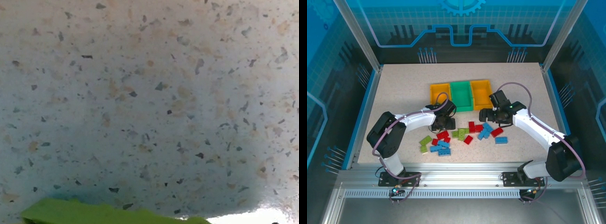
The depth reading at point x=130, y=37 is 9 cm.
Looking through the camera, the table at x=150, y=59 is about 9 cm away.
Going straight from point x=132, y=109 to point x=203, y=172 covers 3 cm.
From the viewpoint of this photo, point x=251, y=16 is 10 cm away.
